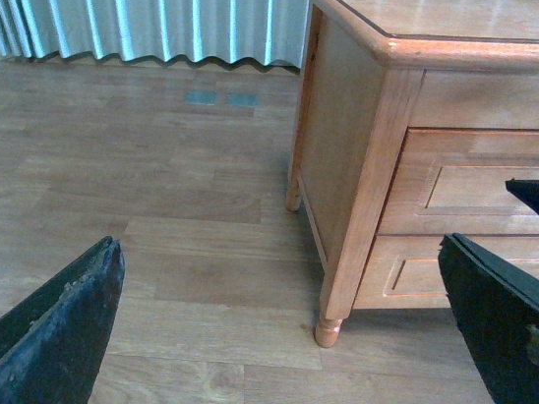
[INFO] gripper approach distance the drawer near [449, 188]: 31.7 cm
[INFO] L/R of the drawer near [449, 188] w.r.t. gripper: right
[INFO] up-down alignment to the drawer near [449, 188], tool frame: down by 18.2 cm
